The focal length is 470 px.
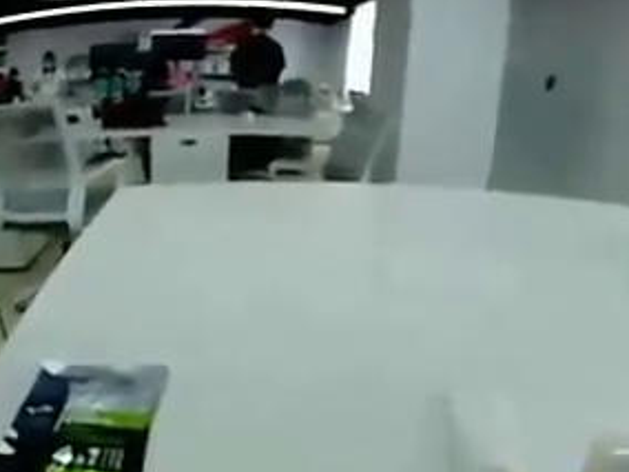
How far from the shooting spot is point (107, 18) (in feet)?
16.078

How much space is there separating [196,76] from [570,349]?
4.602 m

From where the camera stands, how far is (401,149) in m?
2.927

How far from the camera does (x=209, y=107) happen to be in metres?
3.565

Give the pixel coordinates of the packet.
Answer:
(80, 431)

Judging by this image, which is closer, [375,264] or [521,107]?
[375,264]

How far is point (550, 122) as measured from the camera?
3286 mm

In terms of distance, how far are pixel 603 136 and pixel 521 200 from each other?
2.253 meters

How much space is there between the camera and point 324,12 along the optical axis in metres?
5.401

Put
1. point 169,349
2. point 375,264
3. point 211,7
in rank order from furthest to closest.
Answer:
1. point 211,7
2. point 375,264
3. point 169,349

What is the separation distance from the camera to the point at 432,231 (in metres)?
0.811

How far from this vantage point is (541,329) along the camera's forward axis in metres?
0.481

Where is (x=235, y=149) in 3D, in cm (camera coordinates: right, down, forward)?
(-43.0, -48.0, 254.2)

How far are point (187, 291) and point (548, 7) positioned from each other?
390.3 cm

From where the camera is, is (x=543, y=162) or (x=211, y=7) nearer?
(x=543, y=162)

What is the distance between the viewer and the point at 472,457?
0.266 meters

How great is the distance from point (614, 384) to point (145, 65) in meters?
4.942

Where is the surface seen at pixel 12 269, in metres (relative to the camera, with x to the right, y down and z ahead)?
(-1.718, 0.136, 2.276)
